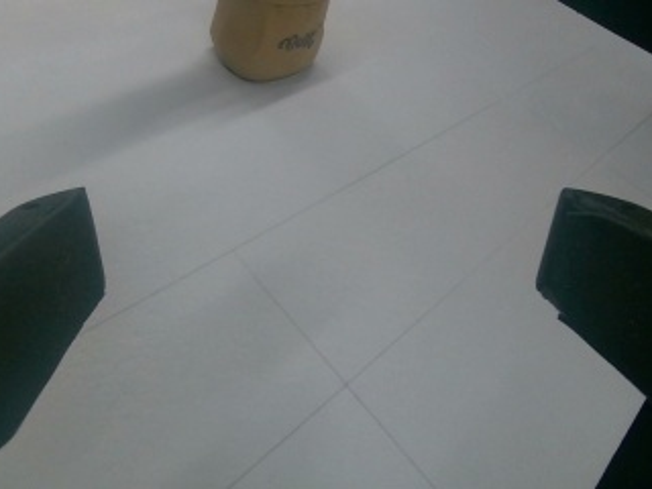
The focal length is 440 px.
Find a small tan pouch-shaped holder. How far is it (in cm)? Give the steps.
Pixel: (265, 31)
Edge pixels: (214, 40), (320, 40)
Size in the image = 320 - 214 = 106 px
Actual size ≈ 7.8 cm
Depth = focal length · actual size / size in the image = 440 · 7.8 / 106 = 32.4 cm
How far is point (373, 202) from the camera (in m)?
0.287
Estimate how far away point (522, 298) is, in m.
0.265
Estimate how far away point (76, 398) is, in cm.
18.6
